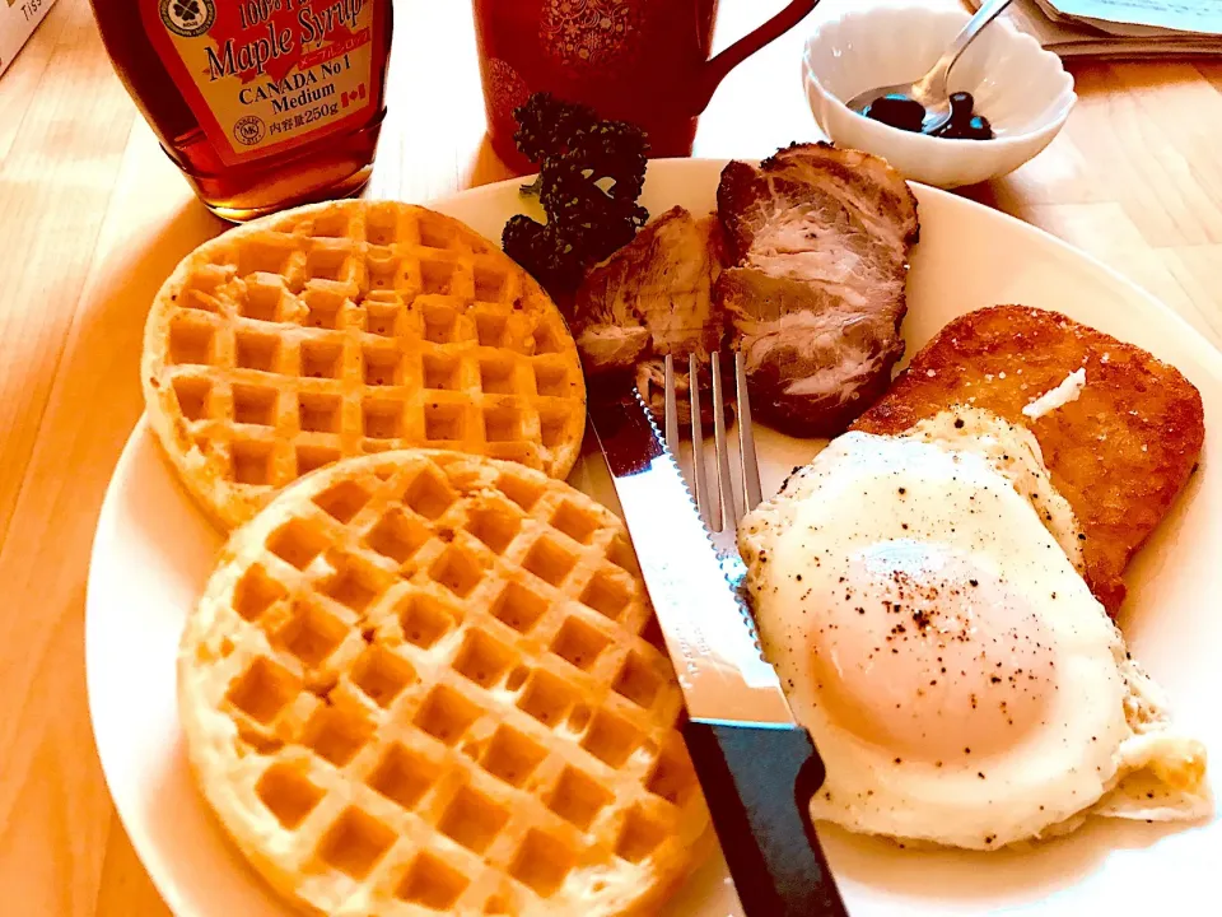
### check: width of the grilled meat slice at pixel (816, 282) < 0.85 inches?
no

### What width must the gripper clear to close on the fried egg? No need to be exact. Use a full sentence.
The estimated width of the fried egg is 4 inches.

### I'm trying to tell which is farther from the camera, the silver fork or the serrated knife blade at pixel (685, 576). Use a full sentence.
Of the silver fork and the serrated knife blade at pixel (685, 576), the one farther from the camera is the silver fork.

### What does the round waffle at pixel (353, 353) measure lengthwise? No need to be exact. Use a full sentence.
Measured along its longest side, the round waffle at pixel (353, 353) is about 4 inches.

